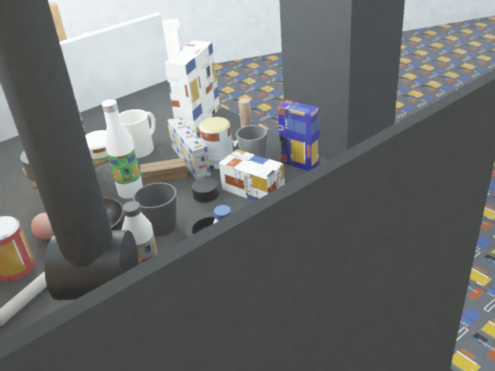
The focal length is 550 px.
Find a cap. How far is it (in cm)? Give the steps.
Pixel: (205, 189)
Opposite edges: (192, 190), (218, 190)
Size in pixels = 218 - 192 = 26 px
Physical size: about 5.7 cm
Distance from the camera = focal length * physical size / size in pixels = 550 * 5.7 / 26 = 120.6 cm
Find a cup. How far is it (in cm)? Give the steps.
Pixel: (162, 213)
Opposite edges: (148, 185), (174, 229)
Size in pixels = sqrt((174 - 148)^2 + (229 - 185)^2) = 51 px
Physical size: about 10.9 cm
Distance from the camera = focal length * physical size / size in pixels = 550 * 10.9 / 51 = 117.5 cm
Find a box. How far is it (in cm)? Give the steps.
Pixel: (193, 83)
Opposite edges: (187, 45), (197, 131)
Size in pixels = sqrt((197 - 187)^2 + (131 - 45)^2) = 87 px
Physical size: about 23.5 cm
Distance from the camera = focal length * physical size / size in pixels = 550 * 23.5 / 87 = 148.6 cm
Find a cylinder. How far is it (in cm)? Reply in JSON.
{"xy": [245, 112], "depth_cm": 144.4}
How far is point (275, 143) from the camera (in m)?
1.42
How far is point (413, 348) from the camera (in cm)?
110.1
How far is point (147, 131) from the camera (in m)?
1.40
